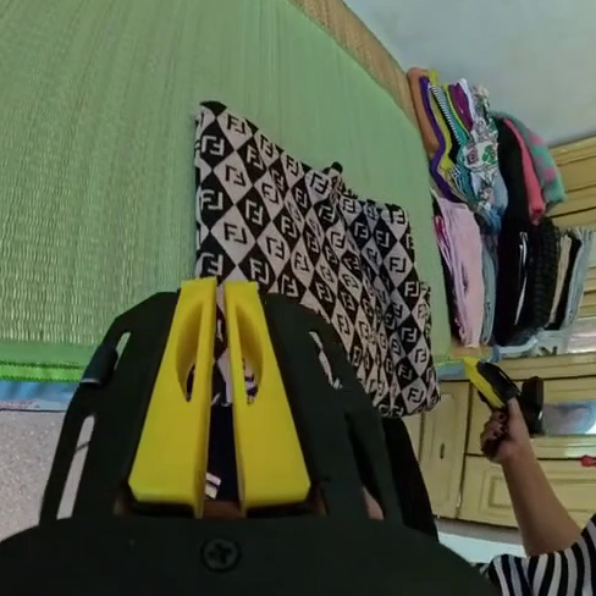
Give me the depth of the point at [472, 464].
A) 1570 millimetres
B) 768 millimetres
A

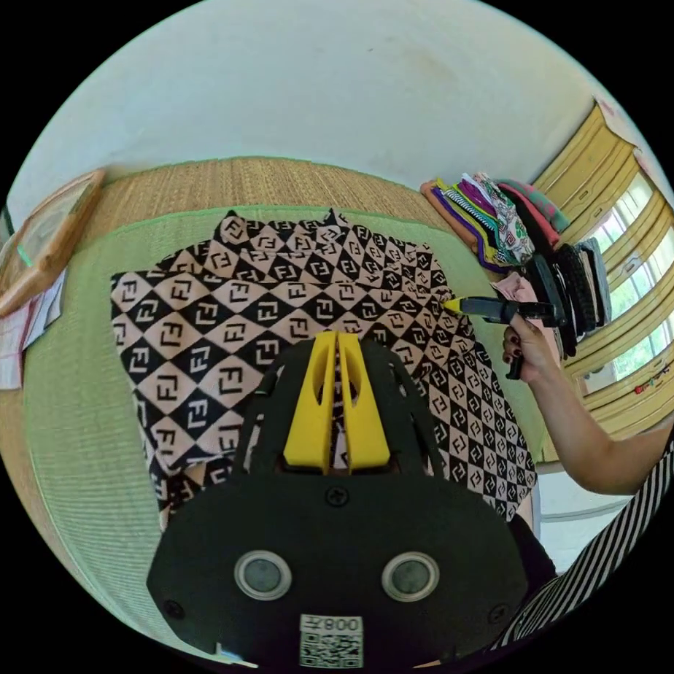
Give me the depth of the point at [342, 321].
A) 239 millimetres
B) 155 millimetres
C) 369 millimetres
A

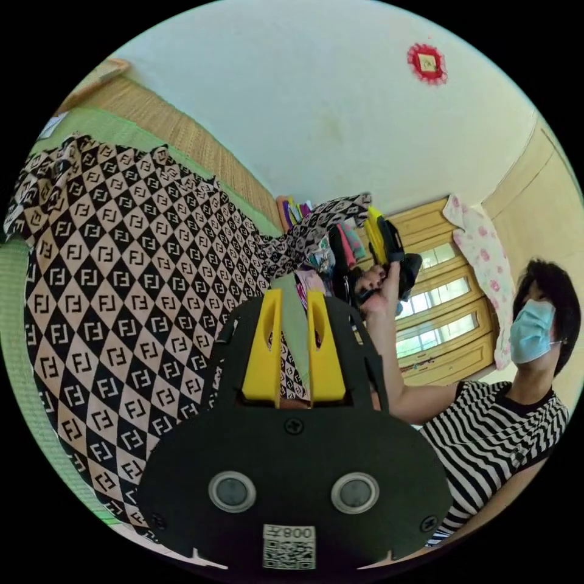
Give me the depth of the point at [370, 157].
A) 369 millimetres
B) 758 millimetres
B

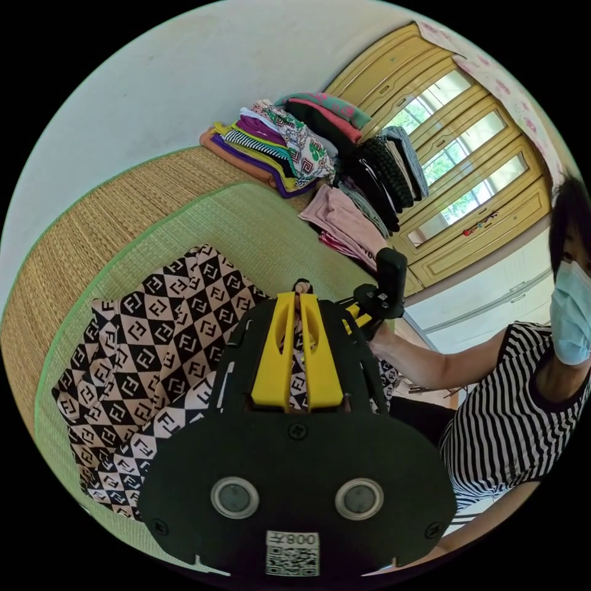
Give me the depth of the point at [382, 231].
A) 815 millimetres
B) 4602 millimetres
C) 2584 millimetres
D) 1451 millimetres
A

